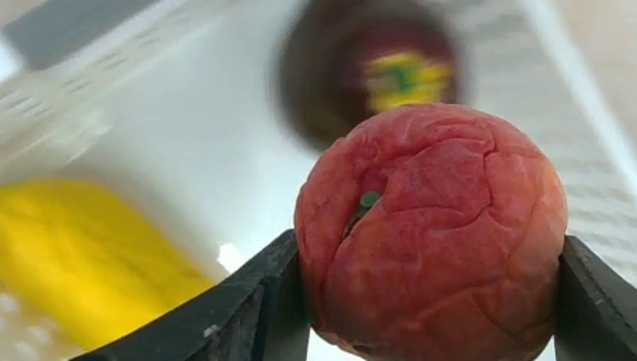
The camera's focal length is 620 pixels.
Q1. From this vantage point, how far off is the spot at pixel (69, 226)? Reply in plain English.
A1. 22.0 centimetres or so.

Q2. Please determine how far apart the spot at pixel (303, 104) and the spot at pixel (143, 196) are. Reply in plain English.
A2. I get 7.5 centimetres.

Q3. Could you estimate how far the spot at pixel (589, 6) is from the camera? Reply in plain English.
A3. 30.7 centimetres, roughly.

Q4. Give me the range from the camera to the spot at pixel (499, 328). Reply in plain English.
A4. It's about 11.0 centimetres away.

